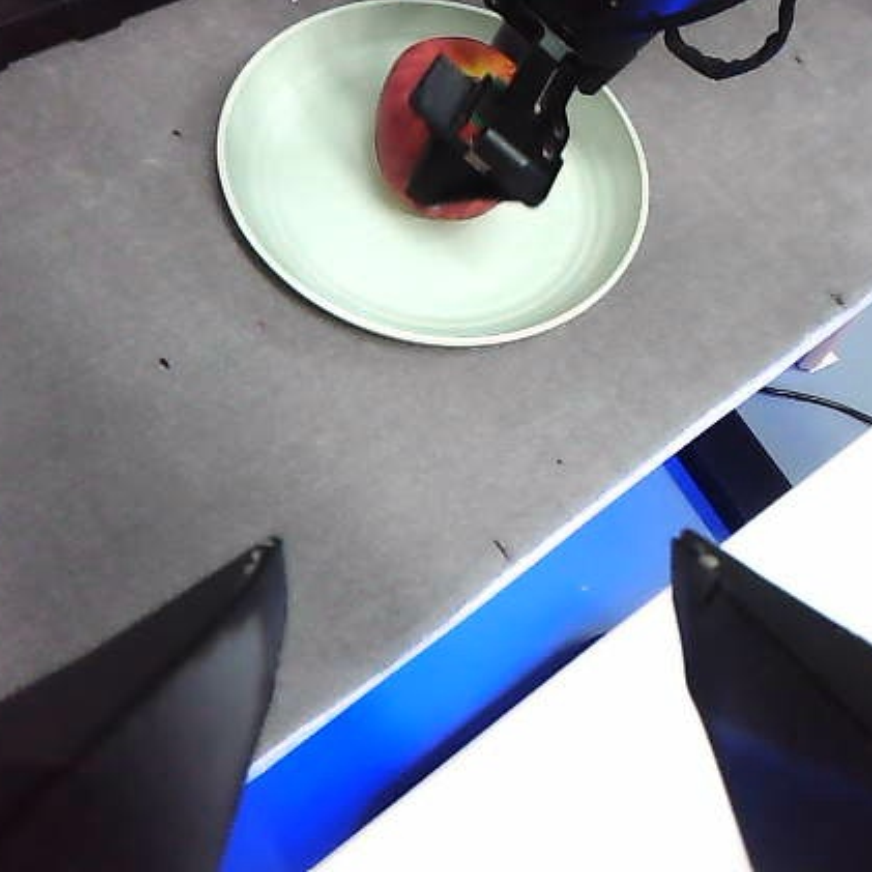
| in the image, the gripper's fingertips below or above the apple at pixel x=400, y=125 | Below. |
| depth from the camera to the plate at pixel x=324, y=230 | 43.0 centimeters. |
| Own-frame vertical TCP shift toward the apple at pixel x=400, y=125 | Up. |
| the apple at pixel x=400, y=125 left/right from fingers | 3.5 centimeters to the left. |
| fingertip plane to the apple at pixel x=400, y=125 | 30.2 centimeters. |
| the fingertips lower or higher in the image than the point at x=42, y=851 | Higher. |
